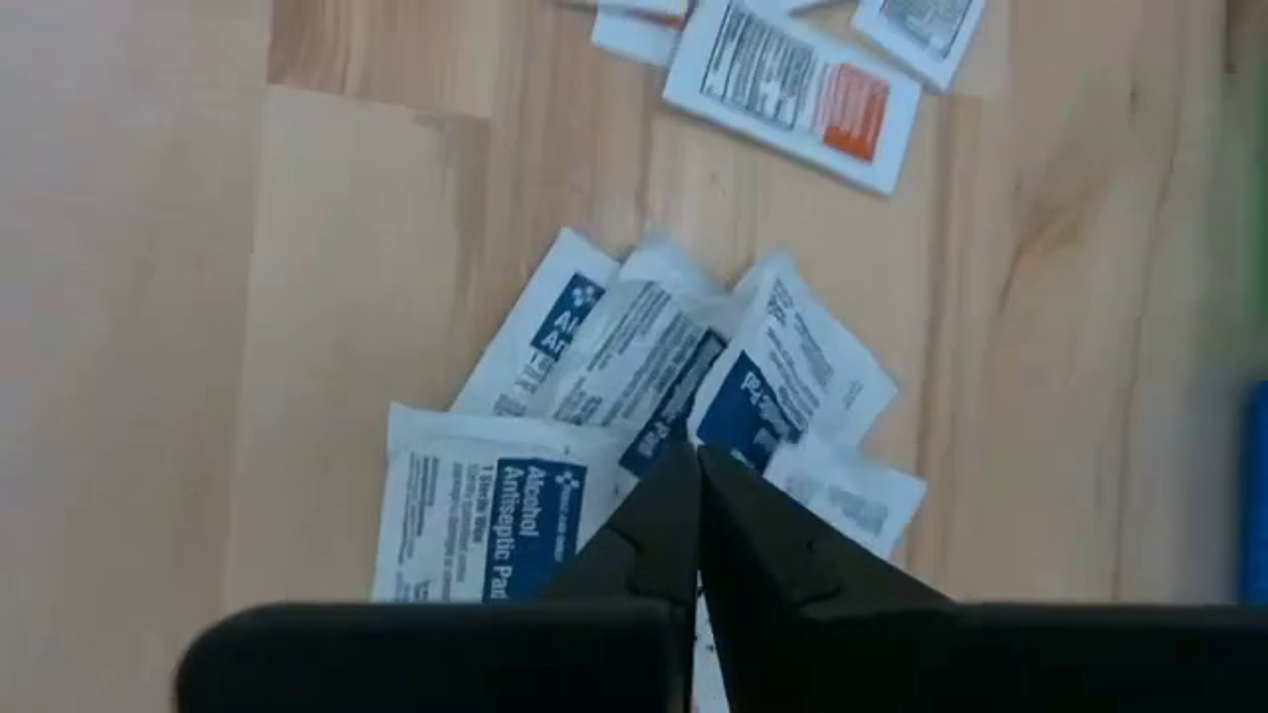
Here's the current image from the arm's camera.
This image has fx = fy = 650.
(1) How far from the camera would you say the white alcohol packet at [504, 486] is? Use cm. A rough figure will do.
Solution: around 13cm
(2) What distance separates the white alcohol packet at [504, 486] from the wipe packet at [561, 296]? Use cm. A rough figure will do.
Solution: around 4cm
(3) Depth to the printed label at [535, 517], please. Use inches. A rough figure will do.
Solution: around 5in
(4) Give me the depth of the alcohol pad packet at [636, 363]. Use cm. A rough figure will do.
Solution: around 14cm
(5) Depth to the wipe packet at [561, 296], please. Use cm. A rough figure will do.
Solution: around 14cm
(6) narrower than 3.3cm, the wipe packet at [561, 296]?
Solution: yes
